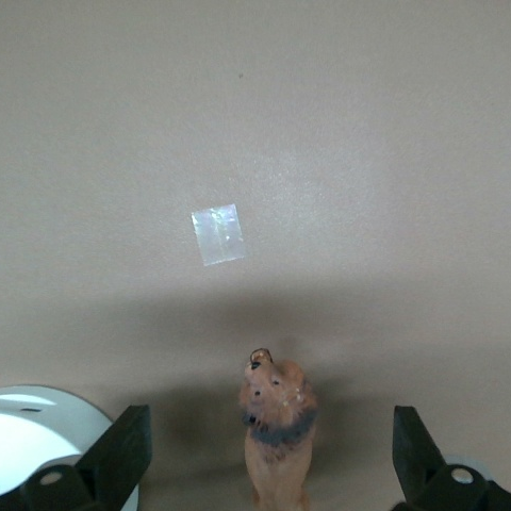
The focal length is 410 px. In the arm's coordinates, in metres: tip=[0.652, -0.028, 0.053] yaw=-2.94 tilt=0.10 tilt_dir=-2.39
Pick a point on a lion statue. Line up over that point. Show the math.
Lion statue: pixel (275, 437)
Where the gripper would land: (273, 416)
Gap right in the image ≈ 0.001 m
Gap up in the image ≈ -0.006 m
Image right, in the arm's axes = (cos(yaw), sin(yaw)) = (cos(-2.94), sin(-2.94)) = (-0.980, -0.200)
Image up, in the arm's axes = (-sin(yaw), cos(yaw)) = (0.200, -0.980)
Move = gap right × image right + gap up × image up = 0.001 × (-0.980, -0.200) + (-0.006) × (0.200, -0.980) = (-0.002, 0.006) m
Target = tip + move = (0.652, -0.028) + (-0.002, 0.006) = (0.650, -0.022) m
Length of the move = √((-0.002)² + 0.006²) = 0.006 m
Lined up before the move (within 0.02 m)? 0.006 < 0.02, so yes
